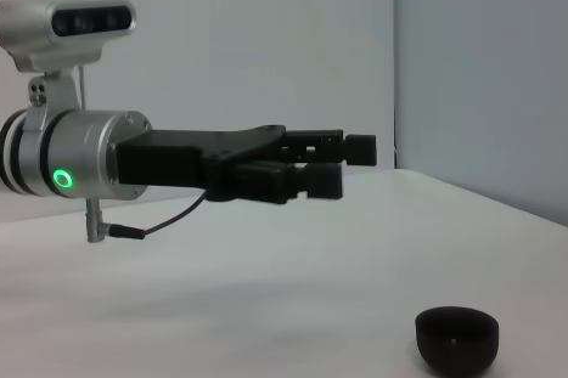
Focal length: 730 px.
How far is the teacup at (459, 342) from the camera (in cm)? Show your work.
True size ≈ 4.6 cm
Edges: (417, 342), (498, 342)
Size in the image = 498 - 417 = 81 px
Distance = focal length · true size / size in the image = 730 · 4.6 / 81 = 41.5 cm
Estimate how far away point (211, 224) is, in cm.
76.8
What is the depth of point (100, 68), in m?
0.819
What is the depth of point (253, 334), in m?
0.515
